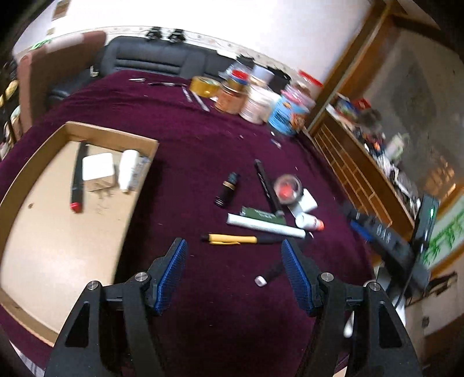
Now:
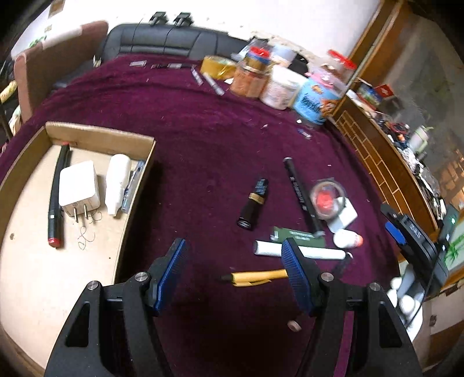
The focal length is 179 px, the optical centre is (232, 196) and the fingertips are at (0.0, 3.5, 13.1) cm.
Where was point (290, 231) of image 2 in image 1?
[255, 210]
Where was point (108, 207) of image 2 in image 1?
[121, 186]
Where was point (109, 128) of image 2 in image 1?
[121, 130]
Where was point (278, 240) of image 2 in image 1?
[245, 215]
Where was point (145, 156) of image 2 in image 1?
[148, 153]
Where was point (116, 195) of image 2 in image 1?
[128, 177]
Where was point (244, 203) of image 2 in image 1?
[220, 189]
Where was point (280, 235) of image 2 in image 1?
[247, 212]
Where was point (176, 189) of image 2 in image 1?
[170, 178]
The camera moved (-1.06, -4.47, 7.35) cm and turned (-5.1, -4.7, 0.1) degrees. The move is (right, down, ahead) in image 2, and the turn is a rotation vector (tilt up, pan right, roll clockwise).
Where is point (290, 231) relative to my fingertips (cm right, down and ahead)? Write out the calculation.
Match in image 1: (255, 210)
Lens distortion: small
Corrected for the turn = (255, 210) rotated by (5.1, 4.7, -0.1) degrees = (270, 194)
Shift in y = 194 − 231 = -37 px
Pixels from centre = 194 − 196 = -2 px
Depth = (focal length × move down − pixels from centre × move ahead) ÷ shift = (179 × (-4.47) − (-2) × 7.35) ÷ (-37) = (-800.13 − (-14.7)) ÷ (-37) = -785.43 ÷ (-37) = 21.2 cm
Right of the camera ≈ 7.2 cm
Down from the camera ≈ 4.5 cm
Offset = (right, down, depth) − fingertips = (7.2, 4.5, 21.2) − (0.0, 3.5, 13.1) = (7.2, 1.0, 8.1) cm
Is that point where the fingertips would close? no
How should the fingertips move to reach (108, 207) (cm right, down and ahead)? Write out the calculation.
Match in image 1: (121, 186)
Lens distortion: too large to triangulate
Depth ≈ 14.5 cm
Right of the camera ≈ -12.3 cm
Down from the camera ≈ 1.1 cm
Offset = (right, down, depth) − fingertips = (-12.3, 1.1, 14.5) − (0.0, 3.5, 13.1) = (-12.3, -2.4, 1.4) cm
Is that point where the fingertips would close? no
